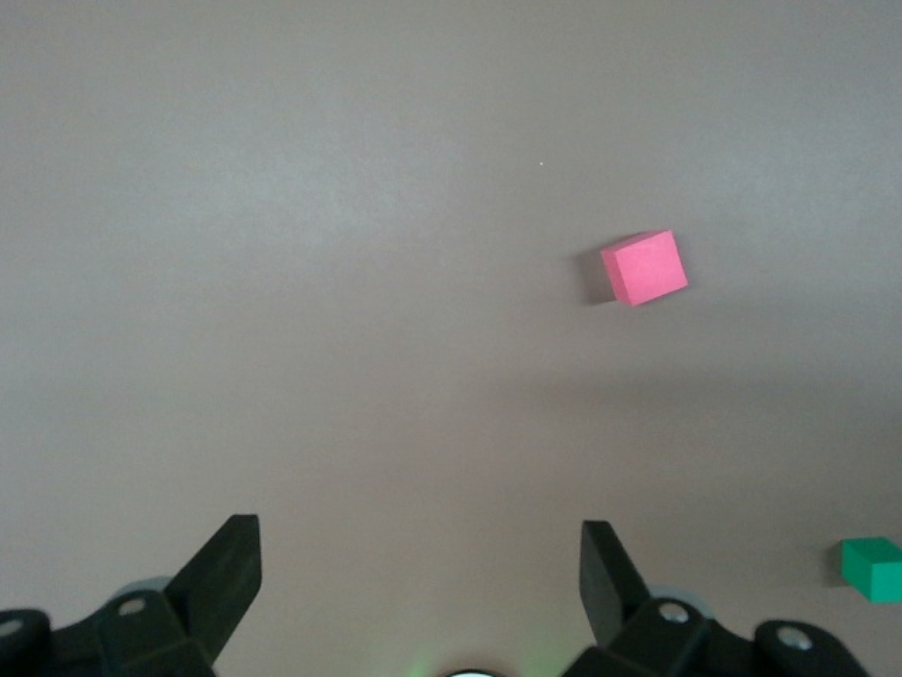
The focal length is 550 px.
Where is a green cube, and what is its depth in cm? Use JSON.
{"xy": [874, 567], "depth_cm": 60.9}
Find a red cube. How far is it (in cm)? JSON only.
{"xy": [646, 270], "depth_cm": 54.6}
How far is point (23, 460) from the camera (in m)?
0.68
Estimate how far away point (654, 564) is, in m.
0.67
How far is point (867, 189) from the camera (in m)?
0.58
